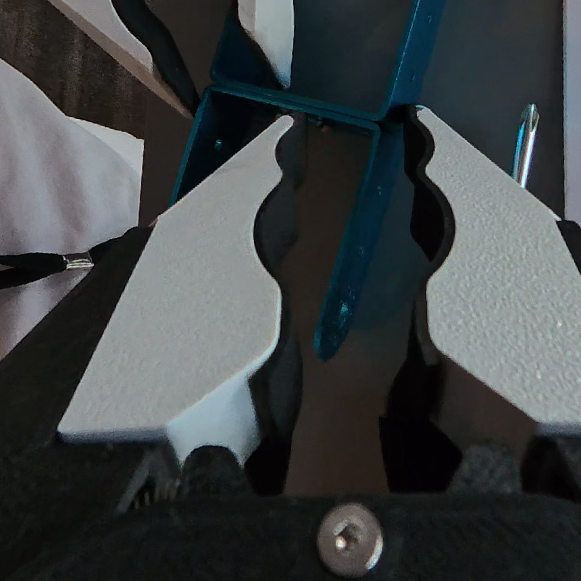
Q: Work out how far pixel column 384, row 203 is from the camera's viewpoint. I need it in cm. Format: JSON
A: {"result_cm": 15.3}
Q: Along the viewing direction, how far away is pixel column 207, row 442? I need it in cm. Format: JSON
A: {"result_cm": 7.4}
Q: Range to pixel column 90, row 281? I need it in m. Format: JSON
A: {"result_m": 0.089}
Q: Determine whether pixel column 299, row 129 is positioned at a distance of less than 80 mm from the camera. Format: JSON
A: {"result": false}
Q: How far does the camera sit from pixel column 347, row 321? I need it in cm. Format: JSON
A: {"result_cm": 15.9}
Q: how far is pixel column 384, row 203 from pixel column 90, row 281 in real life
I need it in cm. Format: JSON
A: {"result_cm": 8.9}
